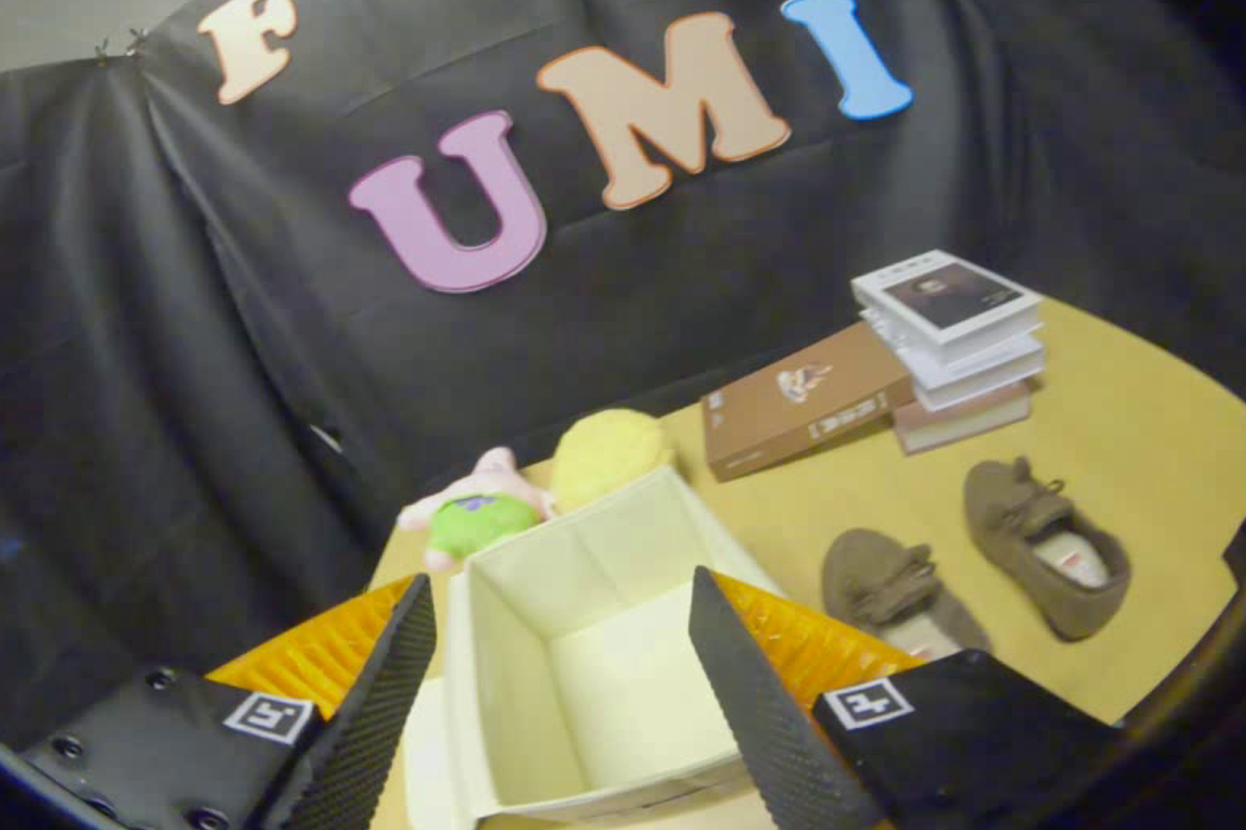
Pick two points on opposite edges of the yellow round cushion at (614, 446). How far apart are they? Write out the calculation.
Actual size ≈ 15.9 cm
Edges: (550, 477), (662, 424)
Apparent size = √((662 - 550)² + (477 - 424)²) = 124 px
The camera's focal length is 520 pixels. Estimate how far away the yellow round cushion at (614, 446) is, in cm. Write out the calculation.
Depth = focal length × actual size / apparent size = 520 × 15.9 / 124 = 66.7 cm
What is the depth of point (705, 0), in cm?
64.0
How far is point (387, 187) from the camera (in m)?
0.813
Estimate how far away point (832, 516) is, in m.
0.469
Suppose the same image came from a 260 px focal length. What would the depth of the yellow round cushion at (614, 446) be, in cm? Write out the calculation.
Depth = focal length × actual size / apparent size = 260 × 15.9 / 124 = 33.3 cm
